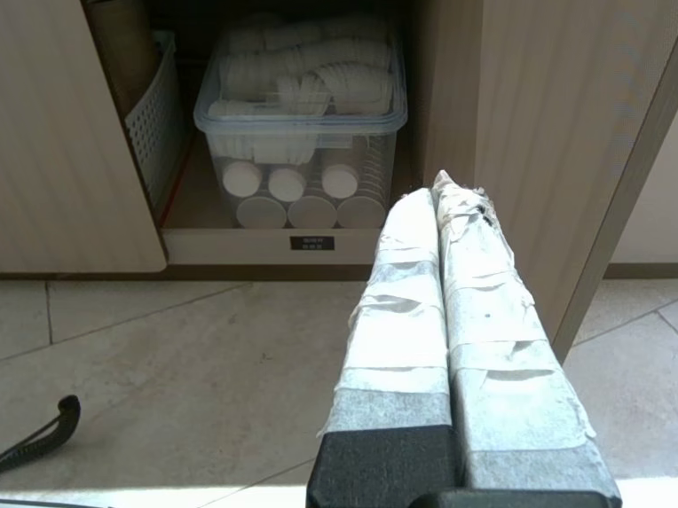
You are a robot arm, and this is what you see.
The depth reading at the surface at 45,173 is 31.6 inches.
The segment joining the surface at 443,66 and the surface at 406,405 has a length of 25.3 inches.
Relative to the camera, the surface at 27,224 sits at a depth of 34.5 inches.
